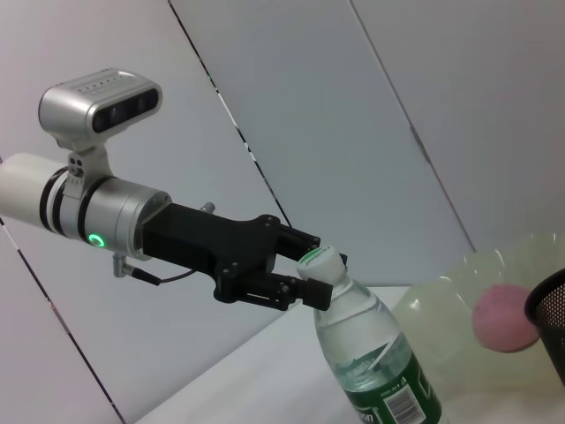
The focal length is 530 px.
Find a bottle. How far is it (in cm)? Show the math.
Location: (375, 362)
Edge pixels: (328, 362), (398, 324)
Apparent size = √((398 - 328)² + (362 - 324)²) = 80 px
Actual size ≈ 5.9 cm
Distance = focal length × actual size / apparent size = 530 × 5.9 / 80 = 39.1 cm
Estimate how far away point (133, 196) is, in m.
0.392
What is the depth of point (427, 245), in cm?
69.2
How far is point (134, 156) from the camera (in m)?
0.875
